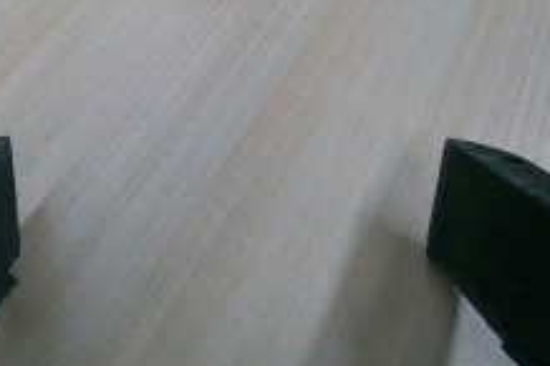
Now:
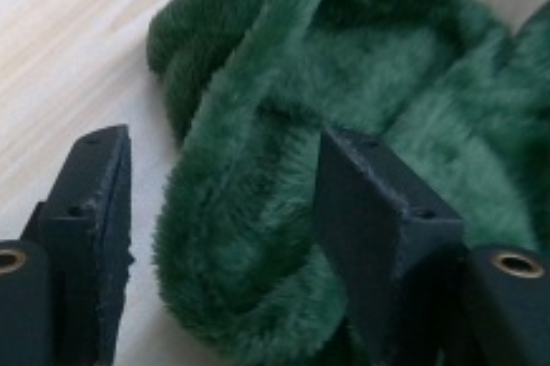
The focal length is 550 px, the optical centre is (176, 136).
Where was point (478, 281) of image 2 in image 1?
on the gripper
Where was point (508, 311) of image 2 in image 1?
on the gripper
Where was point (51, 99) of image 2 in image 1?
out of view
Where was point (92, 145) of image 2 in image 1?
on the gripper
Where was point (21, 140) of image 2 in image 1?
out of view
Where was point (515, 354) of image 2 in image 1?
on the gripper
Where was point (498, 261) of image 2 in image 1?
on the gripper
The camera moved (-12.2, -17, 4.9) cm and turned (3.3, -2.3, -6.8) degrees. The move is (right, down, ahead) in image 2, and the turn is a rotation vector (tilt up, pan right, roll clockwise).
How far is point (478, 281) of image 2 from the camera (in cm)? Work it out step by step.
In image 1: it moves with the camera, so can't triangulate
Depth ≈ 6.5 cm
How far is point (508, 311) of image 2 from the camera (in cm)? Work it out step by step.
In image 1: it moves with the camera, so can't triangulate
Depth ≈ 5.9 cm
